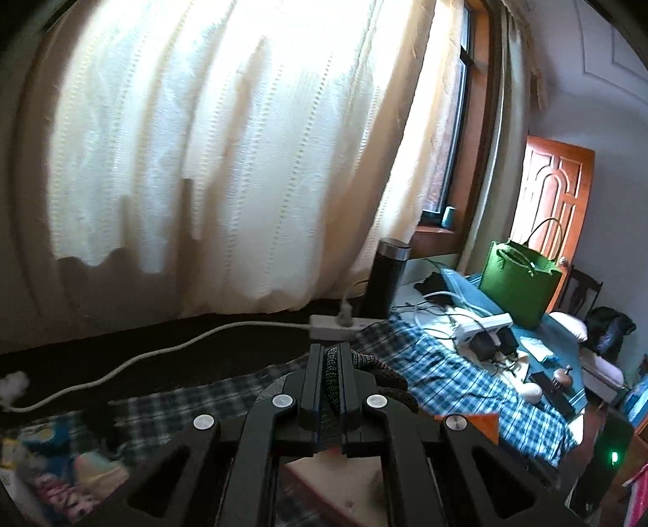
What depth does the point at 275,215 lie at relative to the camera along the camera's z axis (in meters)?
0.373

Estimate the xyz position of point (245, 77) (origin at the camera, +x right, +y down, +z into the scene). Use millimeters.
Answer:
(-118, -282, 298)

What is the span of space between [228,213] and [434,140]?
0.489 meters

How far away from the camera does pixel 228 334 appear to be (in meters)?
0.427

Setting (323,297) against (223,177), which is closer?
(223,177)

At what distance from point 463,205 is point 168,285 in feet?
4.039

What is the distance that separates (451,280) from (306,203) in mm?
656

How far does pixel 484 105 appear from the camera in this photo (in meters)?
0.895

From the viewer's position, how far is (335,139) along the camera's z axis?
0.358 m

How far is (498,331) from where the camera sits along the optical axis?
547 mm

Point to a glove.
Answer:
[381, 368]

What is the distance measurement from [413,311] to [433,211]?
2.161 feet

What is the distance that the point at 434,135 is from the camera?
517 millimetres

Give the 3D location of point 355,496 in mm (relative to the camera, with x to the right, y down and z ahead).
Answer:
(33, 251, 189)

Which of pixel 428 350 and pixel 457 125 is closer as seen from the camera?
pixel 428 350

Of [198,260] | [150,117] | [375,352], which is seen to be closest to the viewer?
[150,117]

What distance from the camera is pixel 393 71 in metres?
0.393

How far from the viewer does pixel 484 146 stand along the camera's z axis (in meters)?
0.987
